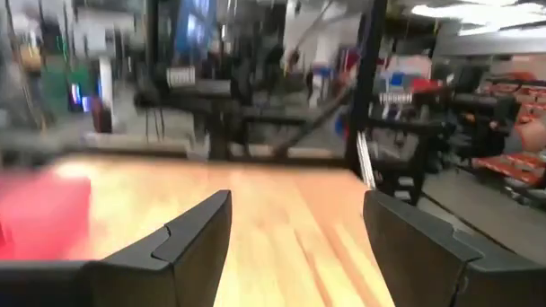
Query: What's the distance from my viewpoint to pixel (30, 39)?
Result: Roughly 3167 mm from the viewpoint.
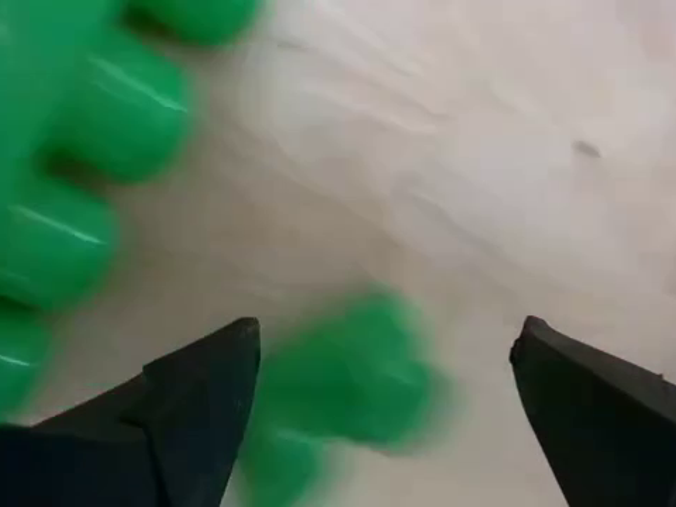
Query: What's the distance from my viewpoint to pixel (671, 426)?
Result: Roughly 60 mm from the viewpoint.
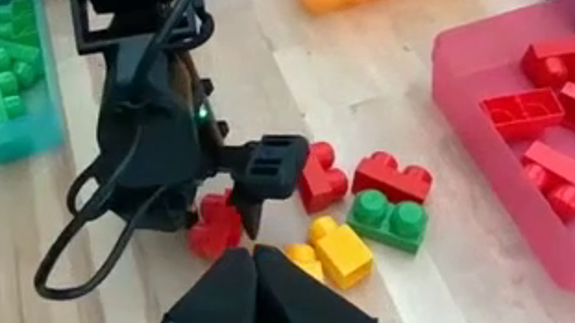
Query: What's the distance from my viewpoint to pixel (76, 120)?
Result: Roughly 617 mm from the viewpoint.
